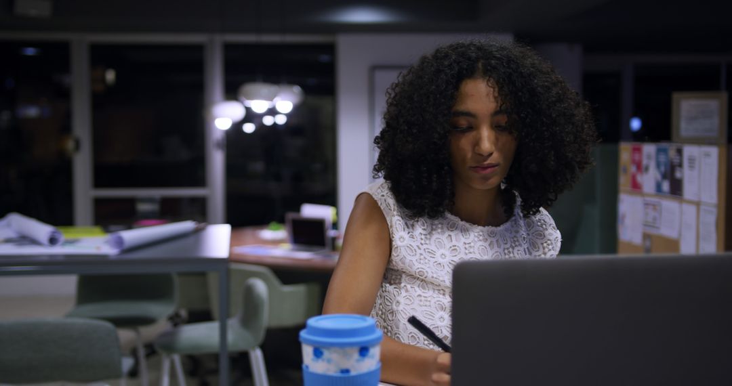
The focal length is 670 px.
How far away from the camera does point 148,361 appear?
412 cm

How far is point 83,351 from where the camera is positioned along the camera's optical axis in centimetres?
195

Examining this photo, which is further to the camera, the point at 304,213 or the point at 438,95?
the point at 304,213

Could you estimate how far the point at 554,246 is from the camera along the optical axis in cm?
122

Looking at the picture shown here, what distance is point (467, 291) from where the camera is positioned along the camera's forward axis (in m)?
0.66

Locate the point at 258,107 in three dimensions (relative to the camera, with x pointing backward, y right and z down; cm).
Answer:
(-407, -65, -52)

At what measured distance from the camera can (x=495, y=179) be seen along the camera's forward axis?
108 cm

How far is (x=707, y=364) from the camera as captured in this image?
69cm

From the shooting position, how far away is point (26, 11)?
5.09 metres

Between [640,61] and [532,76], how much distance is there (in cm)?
665

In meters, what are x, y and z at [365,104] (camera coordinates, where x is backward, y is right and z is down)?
(-6.04, 0.00, -0.79)

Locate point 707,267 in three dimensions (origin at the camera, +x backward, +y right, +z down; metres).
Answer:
(-0.67, 0.34, 0.07)

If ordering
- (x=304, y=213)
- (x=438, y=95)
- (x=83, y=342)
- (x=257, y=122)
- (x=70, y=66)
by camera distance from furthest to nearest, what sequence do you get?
(x=70, y=66) > (x=257, y=122) > (x=304, y=213) > (x=83, y=342) > (x=438, y=95)

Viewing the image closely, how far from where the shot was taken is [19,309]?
5.38 m

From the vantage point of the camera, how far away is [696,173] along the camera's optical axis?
282 centimetres

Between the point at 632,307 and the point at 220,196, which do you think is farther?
the point at 220,196

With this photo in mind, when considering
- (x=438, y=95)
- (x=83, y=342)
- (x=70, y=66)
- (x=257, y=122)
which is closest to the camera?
(x=438, y=95)

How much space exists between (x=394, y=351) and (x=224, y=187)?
555cm

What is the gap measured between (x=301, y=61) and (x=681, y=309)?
5985 millimetres

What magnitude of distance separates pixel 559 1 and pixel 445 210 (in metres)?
3.93

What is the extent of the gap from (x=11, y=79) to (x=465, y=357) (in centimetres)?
660

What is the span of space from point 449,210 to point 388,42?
503cm

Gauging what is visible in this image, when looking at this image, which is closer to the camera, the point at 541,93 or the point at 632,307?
the point at 632,307
